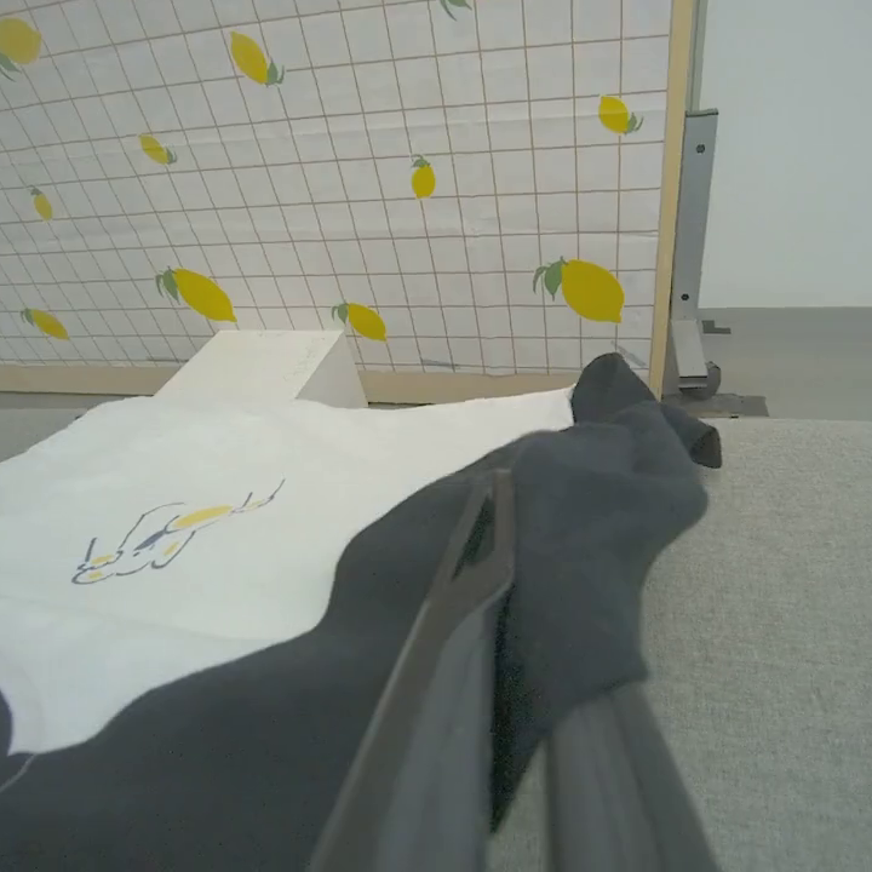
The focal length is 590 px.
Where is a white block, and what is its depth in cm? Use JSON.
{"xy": [264, 363], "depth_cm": 85.2}
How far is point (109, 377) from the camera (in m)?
1.057
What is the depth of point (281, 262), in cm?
83.7
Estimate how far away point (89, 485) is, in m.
0.281
